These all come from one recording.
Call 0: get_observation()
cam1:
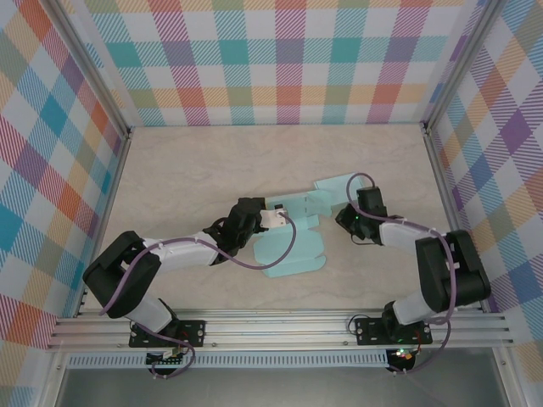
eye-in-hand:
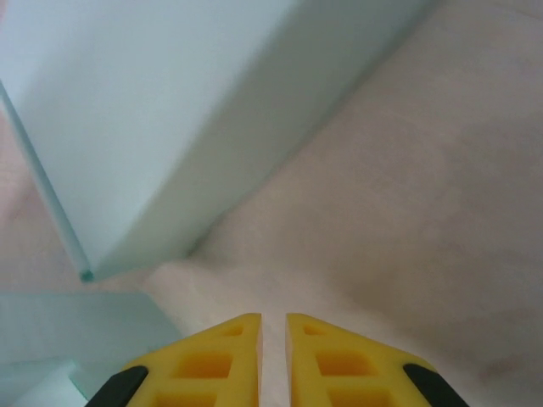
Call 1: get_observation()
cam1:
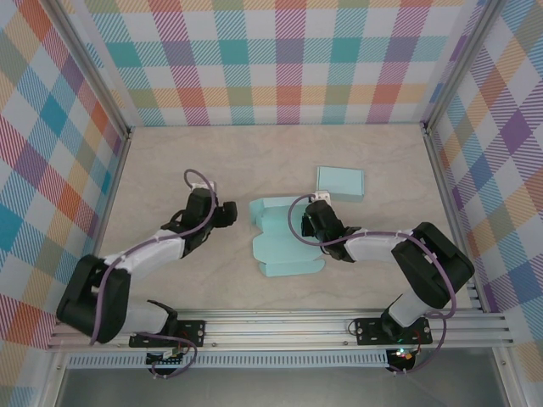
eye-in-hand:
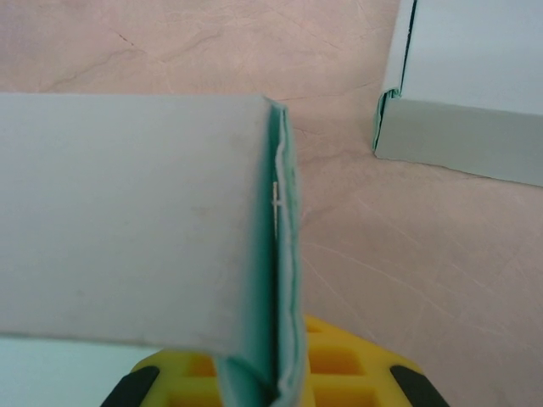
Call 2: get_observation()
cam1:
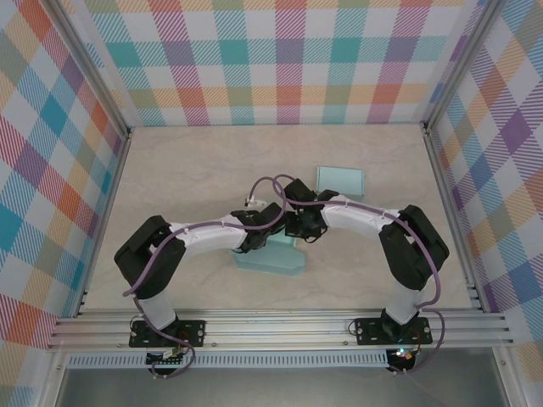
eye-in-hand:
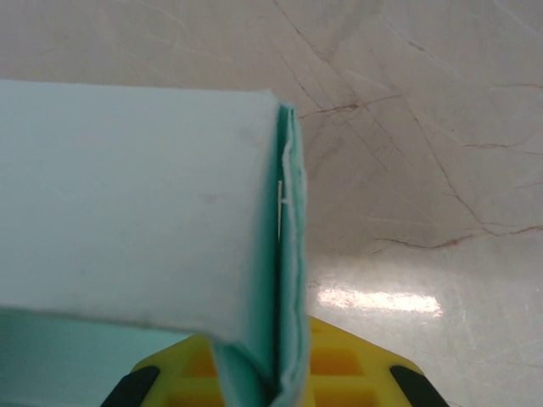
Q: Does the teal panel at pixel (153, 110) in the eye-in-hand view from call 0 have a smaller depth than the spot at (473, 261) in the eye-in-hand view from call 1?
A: Yes
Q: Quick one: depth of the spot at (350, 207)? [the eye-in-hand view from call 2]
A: 11.2 cm
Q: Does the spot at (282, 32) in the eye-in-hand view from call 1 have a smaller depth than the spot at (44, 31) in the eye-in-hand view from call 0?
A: No
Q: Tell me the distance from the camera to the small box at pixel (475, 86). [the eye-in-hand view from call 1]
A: 12.1 cm
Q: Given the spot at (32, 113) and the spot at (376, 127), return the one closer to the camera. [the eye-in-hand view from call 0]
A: The spot at (376, 127)
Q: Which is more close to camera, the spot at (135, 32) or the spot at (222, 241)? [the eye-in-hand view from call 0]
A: The spot at (135, 32)
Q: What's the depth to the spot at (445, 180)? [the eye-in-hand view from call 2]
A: 10.3 cm
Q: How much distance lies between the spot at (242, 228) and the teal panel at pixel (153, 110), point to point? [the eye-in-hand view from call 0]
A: 5.4 cm
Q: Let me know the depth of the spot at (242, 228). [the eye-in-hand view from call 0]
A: 12.2 cm
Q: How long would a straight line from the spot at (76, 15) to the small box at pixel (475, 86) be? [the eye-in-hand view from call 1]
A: 27.0 cm
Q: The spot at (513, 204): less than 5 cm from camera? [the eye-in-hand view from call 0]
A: No
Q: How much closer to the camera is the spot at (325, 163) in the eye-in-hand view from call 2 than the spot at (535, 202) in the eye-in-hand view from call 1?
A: 3.0 cm
